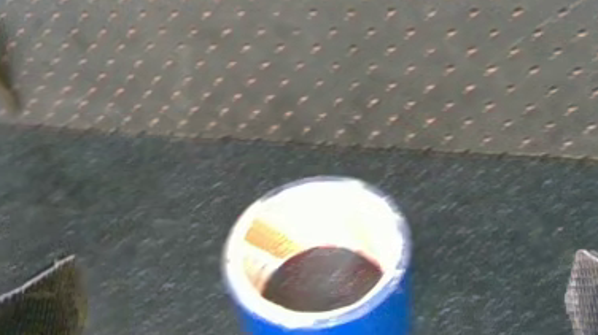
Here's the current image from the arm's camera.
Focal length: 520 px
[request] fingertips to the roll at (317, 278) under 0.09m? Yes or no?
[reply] no
